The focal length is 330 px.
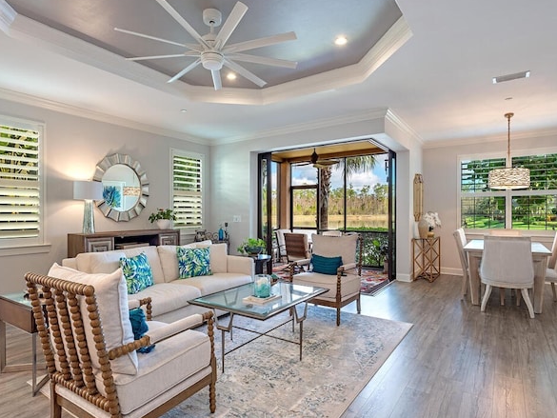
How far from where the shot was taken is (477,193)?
280 inches

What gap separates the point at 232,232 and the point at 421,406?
198 inches

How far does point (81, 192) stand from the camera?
4.58m

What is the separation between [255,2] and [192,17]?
610 mm

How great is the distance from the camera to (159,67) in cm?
395

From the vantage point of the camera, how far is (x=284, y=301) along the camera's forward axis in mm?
3040

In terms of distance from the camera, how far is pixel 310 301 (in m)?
3.69

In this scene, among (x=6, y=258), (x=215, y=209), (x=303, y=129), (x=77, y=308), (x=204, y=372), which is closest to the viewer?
(x=77, y=308)

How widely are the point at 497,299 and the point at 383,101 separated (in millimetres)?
3489

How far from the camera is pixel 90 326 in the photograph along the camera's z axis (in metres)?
1.59

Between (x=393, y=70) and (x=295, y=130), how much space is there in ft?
8.22

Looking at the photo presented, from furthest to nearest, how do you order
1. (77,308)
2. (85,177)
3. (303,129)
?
(303,129), (85,177), (77,308)

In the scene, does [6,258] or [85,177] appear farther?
[85,177]

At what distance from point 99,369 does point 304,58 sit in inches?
137

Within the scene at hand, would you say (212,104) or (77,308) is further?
(212,104)

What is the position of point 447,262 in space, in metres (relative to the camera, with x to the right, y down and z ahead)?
(3.68, 1.16, 7.35)

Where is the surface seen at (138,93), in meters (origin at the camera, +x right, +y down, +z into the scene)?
(-1.81, -1.49, 4.31)

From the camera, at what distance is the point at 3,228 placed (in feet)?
13.6

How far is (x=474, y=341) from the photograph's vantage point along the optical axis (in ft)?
11.6

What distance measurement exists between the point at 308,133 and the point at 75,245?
13.1ft

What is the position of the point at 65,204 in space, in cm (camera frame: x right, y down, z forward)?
(-307, -7, 475)

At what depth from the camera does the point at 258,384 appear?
2591 millimetres
